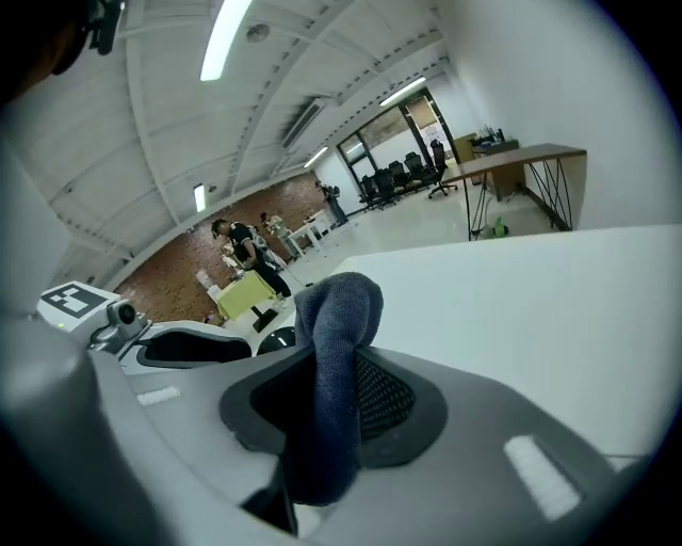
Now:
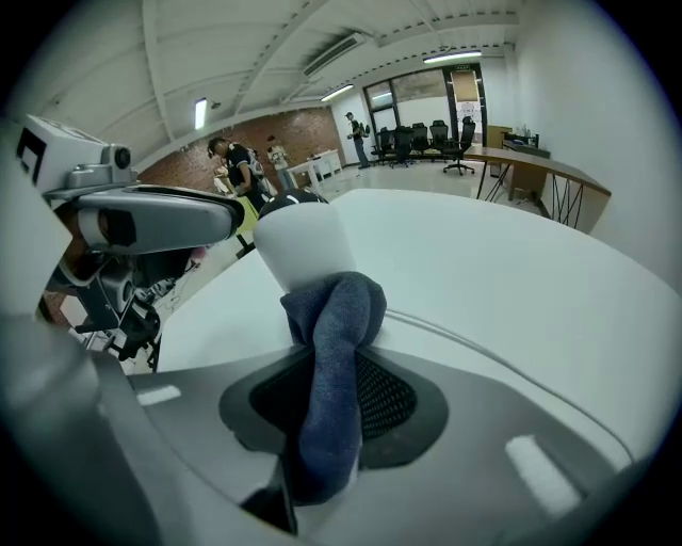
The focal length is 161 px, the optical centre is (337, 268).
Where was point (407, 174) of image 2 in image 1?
[397, 210]
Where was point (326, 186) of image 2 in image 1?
[326, 242]
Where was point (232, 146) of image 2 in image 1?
[234, 226]
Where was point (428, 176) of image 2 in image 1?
[417, 206]
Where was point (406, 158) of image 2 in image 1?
[392, 196]
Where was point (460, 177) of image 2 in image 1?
[446, 197]
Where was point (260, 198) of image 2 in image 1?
[267, 267]
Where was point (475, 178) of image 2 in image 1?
[460, 193]
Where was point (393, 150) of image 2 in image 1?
[378, 194]
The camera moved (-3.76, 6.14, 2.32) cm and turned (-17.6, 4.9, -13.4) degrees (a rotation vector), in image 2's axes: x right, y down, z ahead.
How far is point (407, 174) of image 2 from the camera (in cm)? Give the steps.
Same point in image 1: (397, 210)
Lens distortion: too large to triangulate
Depth ≈ 306.9 cm
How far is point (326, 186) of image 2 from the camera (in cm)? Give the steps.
Same point in image 1: (326, 242)
Lens distortion: small
Without the rotation = (326, 242) rotated by (17.6, -4.9, 13.4) degrees = (323, 183)
Parallax in x = 323 - 326 = -3 px, too small to triangulate
Depth ≈ 385.8 cm
